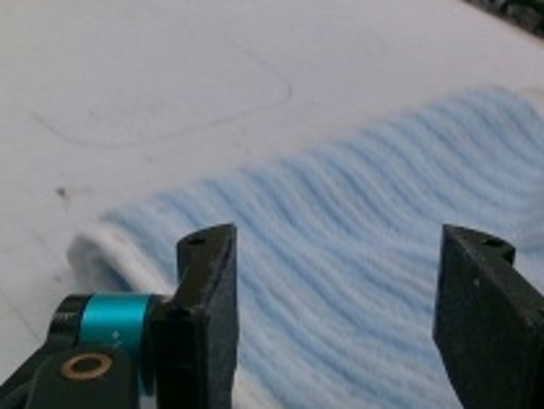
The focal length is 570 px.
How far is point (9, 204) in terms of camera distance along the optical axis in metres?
0.198

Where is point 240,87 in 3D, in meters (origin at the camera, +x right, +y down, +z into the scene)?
(-0.017, -0.063, 0.314)

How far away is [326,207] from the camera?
22.2 centimetres

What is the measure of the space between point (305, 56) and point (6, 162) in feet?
0.705

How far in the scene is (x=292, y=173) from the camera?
22.5 centimetres

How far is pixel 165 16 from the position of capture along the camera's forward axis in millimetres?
366

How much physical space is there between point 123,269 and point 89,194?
2.39 inches

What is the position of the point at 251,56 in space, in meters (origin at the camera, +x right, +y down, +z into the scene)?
(-0.012, -0.090, 0.352)

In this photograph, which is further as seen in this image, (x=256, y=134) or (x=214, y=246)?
(x=256, y=134)

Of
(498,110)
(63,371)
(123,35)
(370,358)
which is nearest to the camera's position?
(63,371)

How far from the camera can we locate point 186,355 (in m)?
0.073

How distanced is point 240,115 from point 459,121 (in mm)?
110

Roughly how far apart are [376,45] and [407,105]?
0.091 meters

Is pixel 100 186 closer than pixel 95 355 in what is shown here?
No

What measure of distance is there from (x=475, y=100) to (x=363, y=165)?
0.319ft

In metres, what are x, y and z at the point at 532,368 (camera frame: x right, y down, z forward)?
(0.033, 0.021, 0.070)

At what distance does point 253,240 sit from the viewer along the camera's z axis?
0.647 ft

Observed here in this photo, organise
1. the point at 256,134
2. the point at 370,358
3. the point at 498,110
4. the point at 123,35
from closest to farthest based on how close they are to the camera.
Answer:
the point at 370,358, the point at 256,134, the point at 498,110, the point at 123,35

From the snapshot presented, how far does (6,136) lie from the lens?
22.8 cm

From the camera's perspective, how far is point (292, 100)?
0.319 meters

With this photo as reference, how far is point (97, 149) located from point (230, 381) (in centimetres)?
17.1

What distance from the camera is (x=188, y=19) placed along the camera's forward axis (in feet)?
1.225

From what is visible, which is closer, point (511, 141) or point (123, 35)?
point (511, 141)
